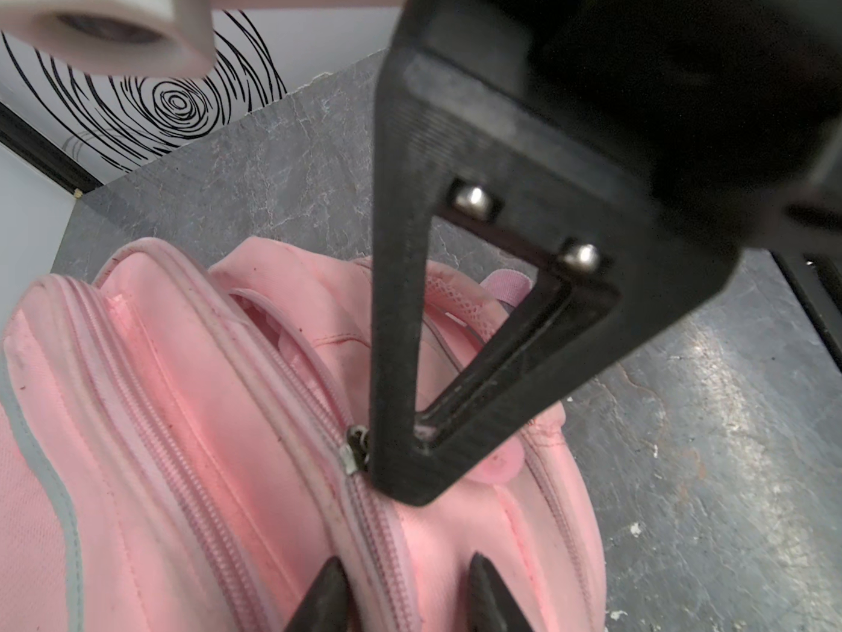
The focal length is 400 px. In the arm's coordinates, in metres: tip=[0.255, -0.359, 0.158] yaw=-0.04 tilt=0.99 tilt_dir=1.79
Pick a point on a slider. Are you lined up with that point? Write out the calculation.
Slider: at (355, 452)
Going straight down, the gripper lands at: (406, 577)
Offset right in the image ≈ -0.011 m
Offset up in the image ≈ 0.027 m
Image right, in the arm's axes = (cos(yaw), sin(yaw)) = (cos(-0.04), sin(-0.04)) = (0.999, -0.040)
Image up, in the arm's axes = (-sin(yaw), cos(yaw)) = (0.040, 0.999)
Move = offset right × image right + offset up × image up = -0.011 × (0.999, -0.040) + 0.027 × (0.040, 0.999) = (-0.010, 0.027) m
Target = tip + move = (0.255, -0.359) + (-0.010, 0.027) = (0.245, -0.332) m
Length of the move = √((-0.010)² + 0.027²) = 0.029 m
Lined up (within 0.02 m)? 0.029 ≥ 0.02, so no
